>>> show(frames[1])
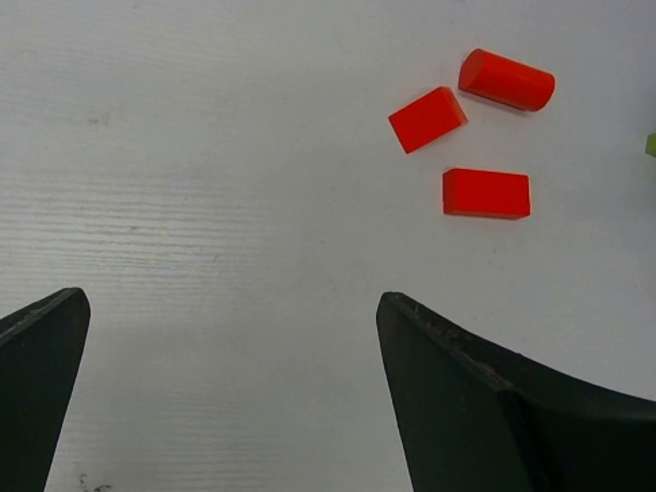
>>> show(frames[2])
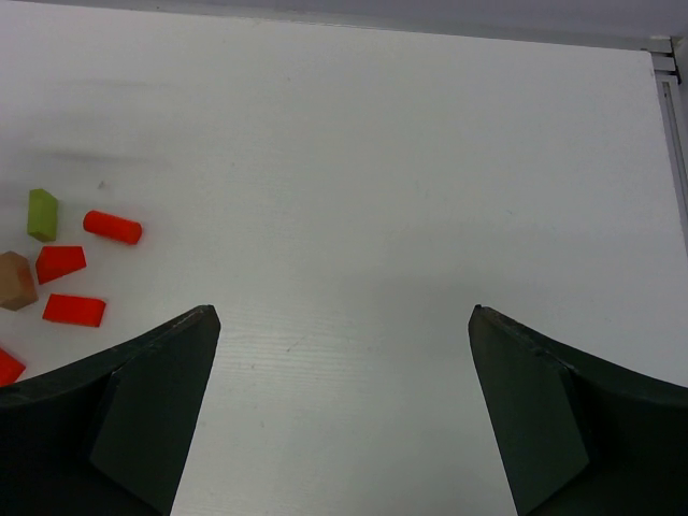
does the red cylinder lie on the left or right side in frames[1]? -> Right
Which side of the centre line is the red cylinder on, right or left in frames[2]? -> Left
